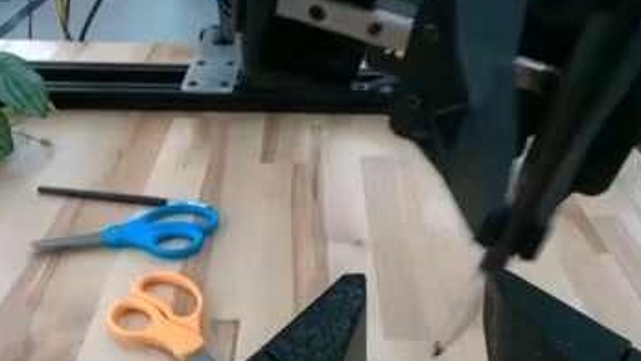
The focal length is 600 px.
To centre the long dark handle at (104, 196) in a zoomed-in view, which direction should the view window pan, right or left? left
If a wipe transition reveals the image starting from the left edge, is the gripper revealed before or after the blue scissors at (146, 231)? after
